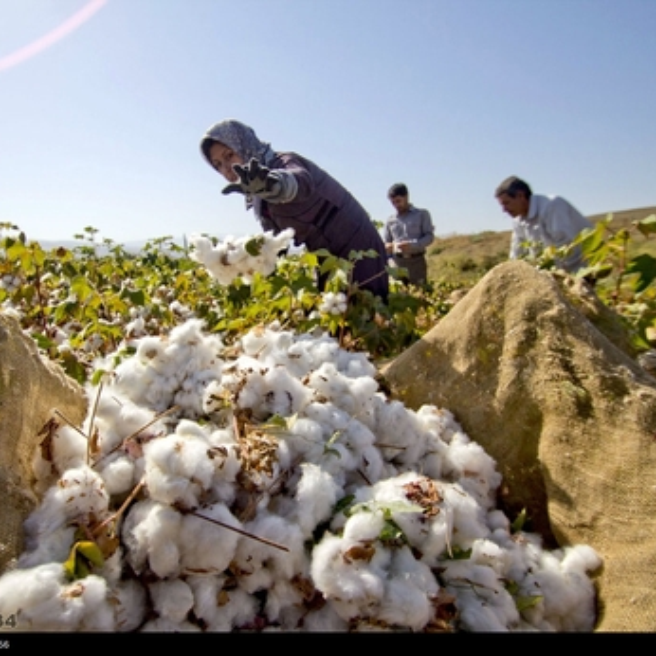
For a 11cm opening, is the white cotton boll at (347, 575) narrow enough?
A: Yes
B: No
A: Yes
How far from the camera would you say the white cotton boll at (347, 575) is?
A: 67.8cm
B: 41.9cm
A: 67.8cm
